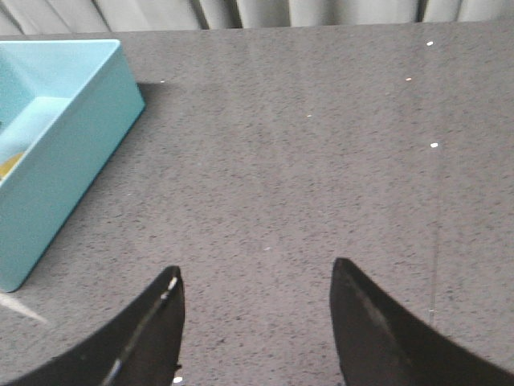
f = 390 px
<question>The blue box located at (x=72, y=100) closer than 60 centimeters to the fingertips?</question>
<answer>yes</answer>
